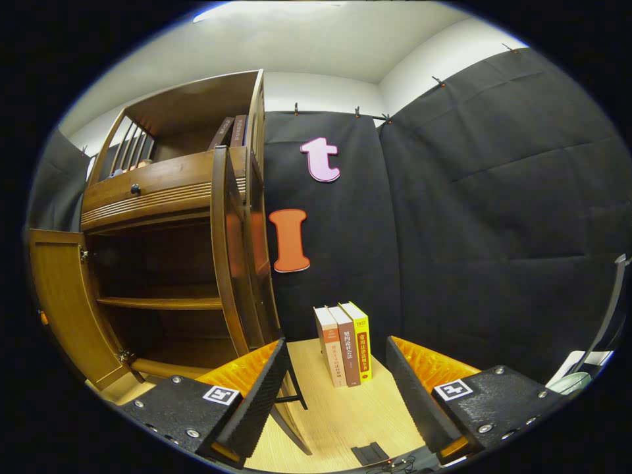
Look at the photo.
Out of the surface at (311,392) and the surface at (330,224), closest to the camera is the surface at (311,392).
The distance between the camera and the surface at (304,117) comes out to 108.6 centimetres.
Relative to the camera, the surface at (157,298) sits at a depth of 46.4 centimetres.
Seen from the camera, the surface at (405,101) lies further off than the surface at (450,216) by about 61.1 centimetres.
